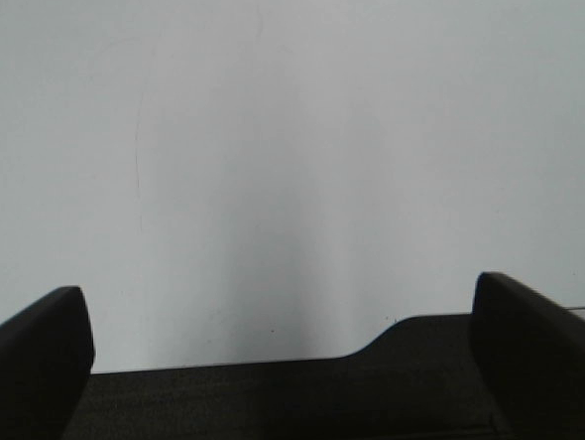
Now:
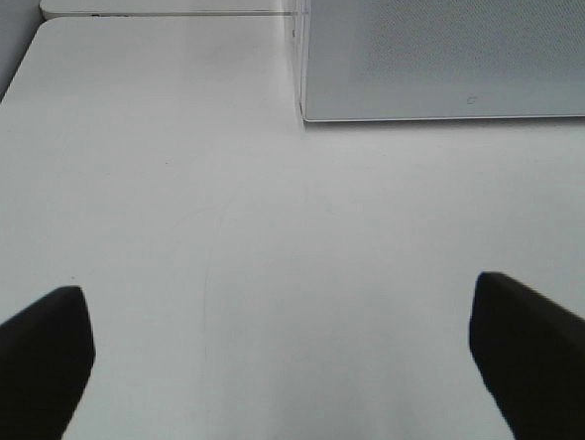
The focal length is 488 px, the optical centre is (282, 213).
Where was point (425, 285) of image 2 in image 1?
[391, 147]
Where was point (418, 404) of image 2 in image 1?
[368, 277]
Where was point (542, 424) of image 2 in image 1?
on the gripper
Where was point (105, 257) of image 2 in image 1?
[4, 96]
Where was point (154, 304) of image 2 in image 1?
[73, 160]
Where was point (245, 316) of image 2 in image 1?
[185, 178]
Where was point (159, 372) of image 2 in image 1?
[85, 243]
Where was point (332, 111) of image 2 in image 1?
out of view
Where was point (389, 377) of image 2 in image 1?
[341, 250]
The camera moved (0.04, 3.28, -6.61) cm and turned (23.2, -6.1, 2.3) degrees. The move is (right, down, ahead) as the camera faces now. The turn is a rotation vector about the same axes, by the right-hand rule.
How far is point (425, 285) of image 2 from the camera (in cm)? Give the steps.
Match in image 1: (391, 147)
Lens distortion: small
Without the rotation = (391, 147) rotated by (-23.2, 6.1, -2.3) degrees = (453, 344)
Shift in y = 344 - 285 = 59 px
Pixels from centre = 344 - 213 = 131 px
Depth = (focal length * move down - pixels from centre * move ahead) / shift = (488 * 3.28 - 131 * (-6.61)) / 59 = (1600.64 - (-865.91)) / 59 = 2466.55 / 59 = 41.8 cm
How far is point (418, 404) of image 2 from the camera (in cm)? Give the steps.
Match in image 1: (368, 277)
Lens distortion: small
Without the rotation = (368, 277) rotated by (-23.2, 6.1, -2.3) degrees = (449, 502)
Shift in y = 502 - 404 = 98 px
Pixels from centre = 502 - 213 = 289 px
Depth = (focal length * move down - pixels from centre * move ahead) / shift = (488 * 3.28 - 289 * (-6.61)) / 98 = (1600.64 - (-1910.29)) / 98 = 3510.93 / 98 = 35.8 cm
